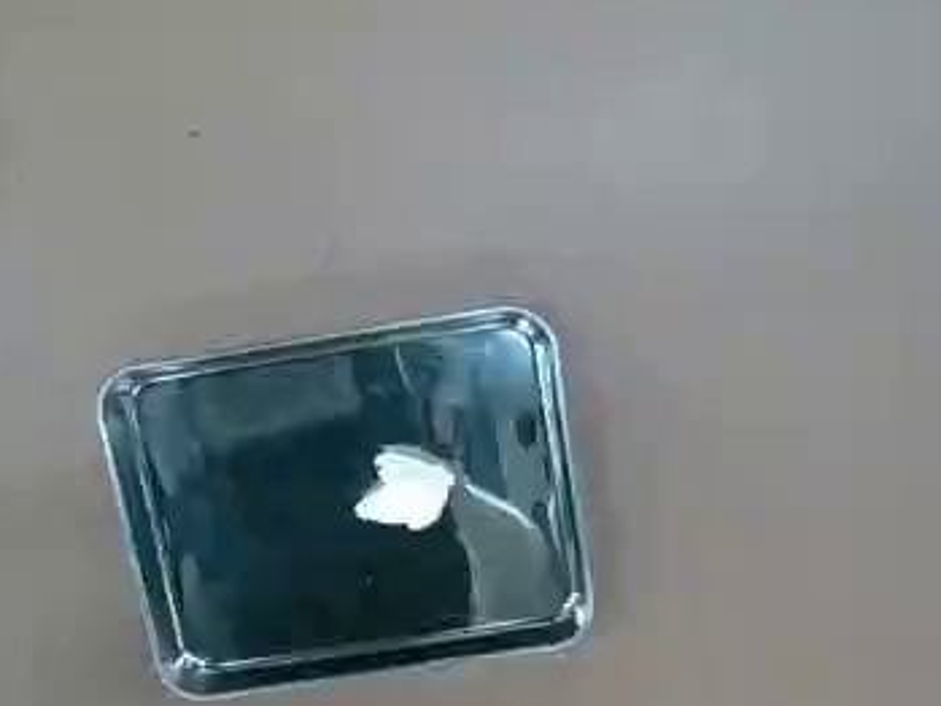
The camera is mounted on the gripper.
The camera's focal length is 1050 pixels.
1. Please work out how wide the metal tray is.
268 mm or so.
2. Find the depth of the metal tray.
Looks like 620 mm.
